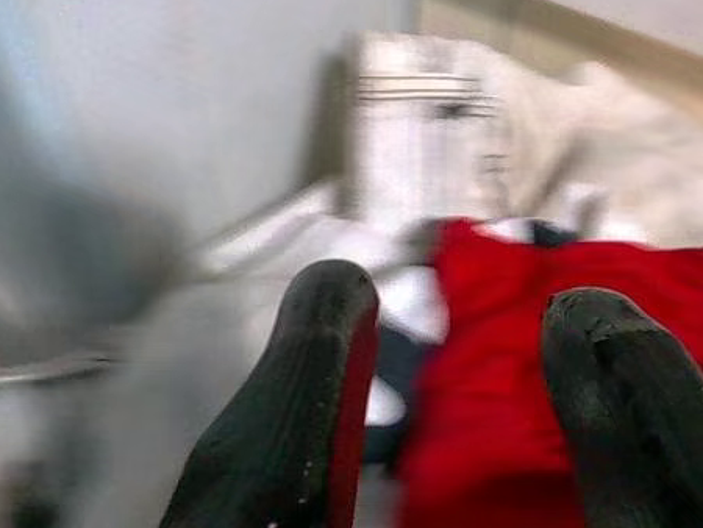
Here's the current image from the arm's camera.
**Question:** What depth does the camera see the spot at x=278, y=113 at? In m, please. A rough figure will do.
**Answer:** Approximately 0.31 meters.

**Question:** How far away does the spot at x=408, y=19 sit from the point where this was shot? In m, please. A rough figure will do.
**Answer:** The spot at x=408, y=19 sits about 0.37 meters away.

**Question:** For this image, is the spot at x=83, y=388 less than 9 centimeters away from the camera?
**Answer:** no

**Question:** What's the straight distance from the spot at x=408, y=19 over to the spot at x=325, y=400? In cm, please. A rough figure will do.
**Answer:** About 34 centimeters.

